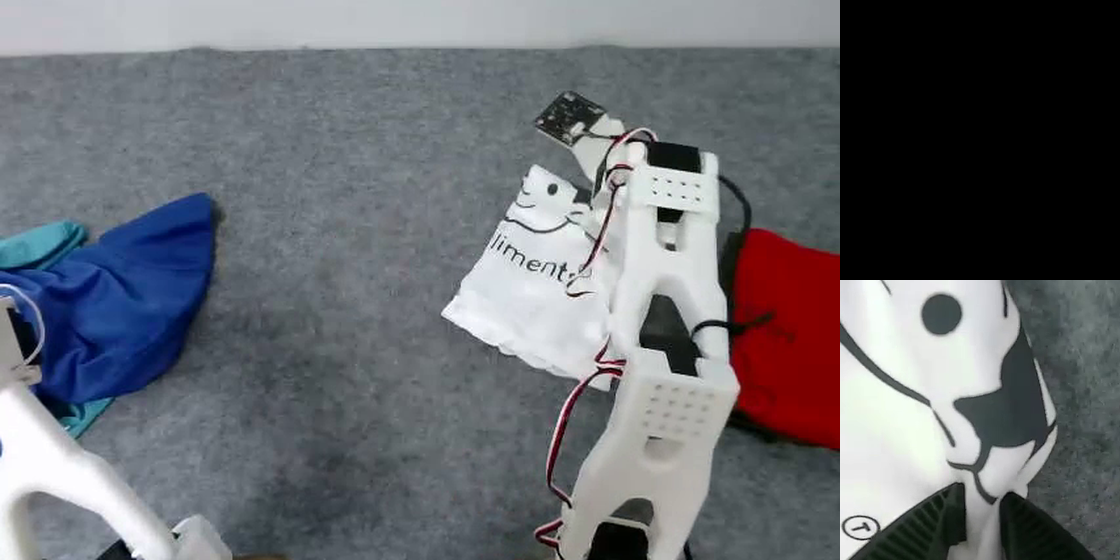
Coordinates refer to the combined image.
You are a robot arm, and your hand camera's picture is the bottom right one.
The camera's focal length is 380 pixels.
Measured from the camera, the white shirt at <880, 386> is 12.8 cm away.
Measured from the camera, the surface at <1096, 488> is 16.9 cm away.
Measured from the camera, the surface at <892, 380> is 12.7 cm away.
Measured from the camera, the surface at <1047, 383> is 15.2 cm away.
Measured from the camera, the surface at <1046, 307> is 14.5 cm away.
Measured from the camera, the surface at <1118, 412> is 16.1 cm away.
